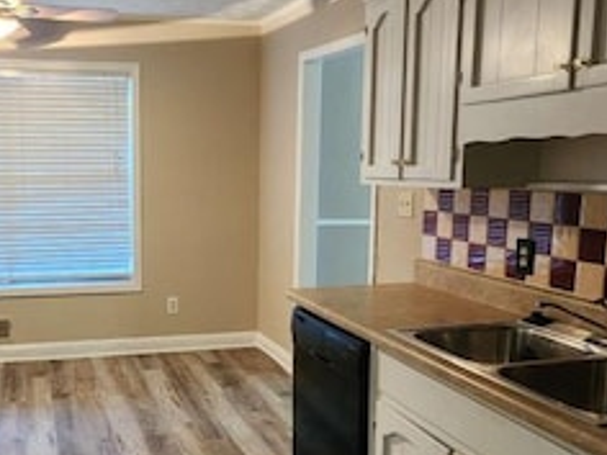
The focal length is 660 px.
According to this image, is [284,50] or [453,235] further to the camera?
[284,50]

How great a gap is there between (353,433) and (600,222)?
0.98 meters

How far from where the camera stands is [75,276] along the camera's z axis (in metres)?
4.50

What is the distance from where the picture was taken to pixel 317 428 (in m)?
2.45

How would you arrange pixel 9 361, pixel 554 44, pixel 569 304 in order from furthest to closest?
pixel 9 361 > pixel 569 304 > pixel 554 44

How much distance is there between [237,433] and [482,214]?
1.68 metres

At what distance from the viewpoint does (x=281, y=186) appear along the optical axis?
14.8 ft

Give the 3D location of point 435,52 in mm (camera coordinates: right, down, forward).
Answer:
(406, -567, 2309)

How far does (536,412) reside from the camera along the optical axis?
1.47 metres

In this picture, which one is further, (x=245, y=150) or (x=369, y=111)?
(x=245, y=150)

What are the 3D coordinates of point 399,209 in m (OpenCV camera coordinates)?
(0.41, -0.08, 3.20)

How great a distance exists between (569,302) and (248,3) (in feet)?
9.00

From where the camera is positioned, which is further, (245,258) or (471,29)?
(245,258)

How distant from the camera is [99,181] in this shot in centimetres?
448

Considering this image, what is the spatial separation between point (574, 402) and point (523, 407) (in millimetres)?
489

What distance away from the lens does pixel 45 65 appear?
4222mm

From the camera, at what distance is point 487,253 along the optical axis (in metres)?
2.62

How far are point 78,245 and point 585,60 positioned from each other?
358 cm

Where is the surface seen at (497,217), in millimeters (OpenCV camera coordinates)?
(666, -32, 2561)

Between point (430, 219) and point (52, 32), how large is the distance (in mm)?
2837

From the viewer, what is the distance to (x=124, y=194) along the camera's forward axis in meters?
4.57

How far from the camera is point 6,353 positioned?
4318 mm

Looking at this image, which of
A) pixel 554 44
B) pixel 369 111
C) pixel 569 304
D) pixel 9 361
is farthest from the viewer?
pixel 9 361
